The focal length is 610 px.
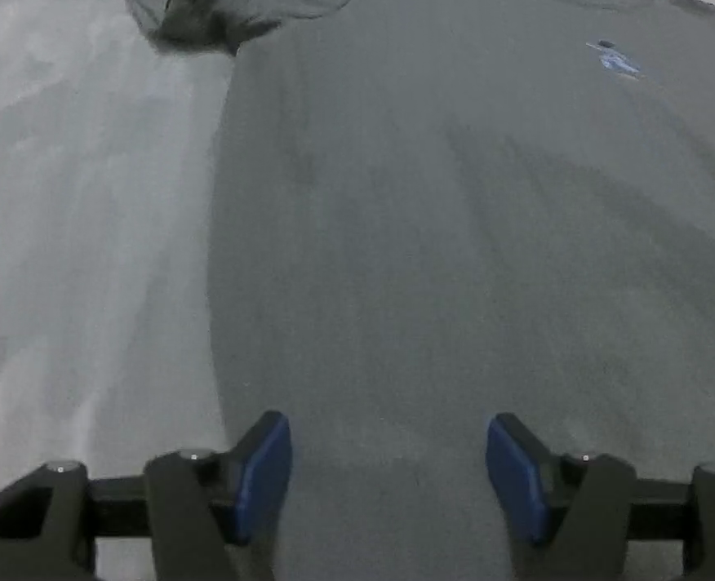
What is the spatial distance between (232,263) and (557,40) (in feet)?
0.935

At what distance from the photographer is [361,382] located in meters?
0.182

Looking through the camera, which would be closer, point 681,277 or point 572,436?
point 572,436

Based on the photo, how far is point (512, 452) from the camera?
0.396 ft

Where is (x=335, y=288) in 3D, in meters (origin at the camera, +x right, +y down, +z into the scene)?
(-0.007, -0.001, 0.206)

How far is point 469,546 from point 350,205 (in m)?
0.135

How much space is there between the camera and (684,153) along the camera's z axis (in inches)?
11.54

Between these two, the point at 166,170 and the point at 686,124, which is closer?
the point at 166,170

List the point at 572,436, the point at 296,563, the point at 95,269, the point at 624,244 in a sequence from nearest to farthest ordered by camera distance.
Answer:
the point at 296,563, the point at 572,436, the point at 95,269, the point at 624,244

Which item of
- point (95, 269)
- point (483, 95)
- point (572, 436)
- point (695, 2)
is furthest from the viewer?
point (695, 2)

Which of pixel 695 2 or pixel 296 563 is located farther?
pixel 695 2

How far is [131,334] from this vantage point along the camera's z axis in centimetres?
18.6

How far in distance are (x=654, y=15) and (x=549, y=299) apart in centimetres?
35.9

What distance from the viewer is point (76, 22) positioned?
32.4 centimetres

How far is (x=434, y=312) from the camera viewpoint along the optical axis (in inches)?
7.91

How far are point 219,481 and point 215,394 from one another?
0.242 feet

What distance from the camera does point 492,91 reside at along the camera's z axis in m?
0.308

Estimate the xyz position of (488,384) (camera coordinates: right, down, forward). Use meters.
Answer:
(0.040, 0.029, 0.182)

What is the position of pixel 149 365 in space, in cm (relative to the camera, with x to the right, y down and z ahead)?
(-6.4, 2.3, 17.9)

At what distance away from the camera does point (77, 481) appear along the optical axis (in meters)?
0.089

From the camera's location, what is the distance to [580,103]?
31.3 centimetres

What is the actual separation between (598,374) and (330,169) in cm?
13.3
